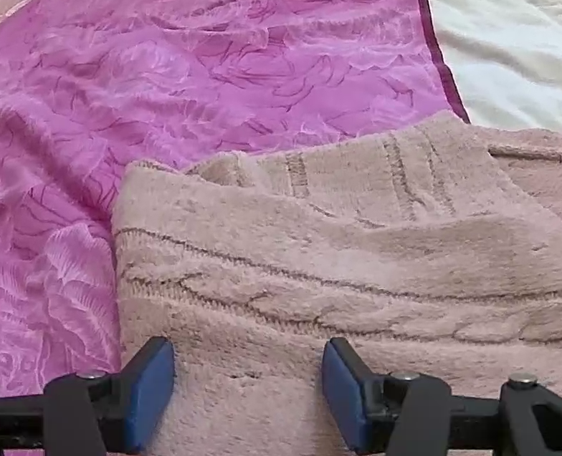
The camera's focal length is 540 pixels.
Query: How far do you reckon the spot at (245, 283) is from the dusty-pink knitted cardigan at (426, 263)? Report lengths in meters. Format: JSON
Result: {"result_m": 0.070}
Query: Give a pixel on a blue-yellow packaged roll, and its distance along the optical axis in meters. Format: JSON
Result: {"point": null, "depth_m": null}
Query: Depth order question: does the spot at (225, 204) come after the spot at (271, 89) going away from the camera? Format: JSON
Result: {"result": false}
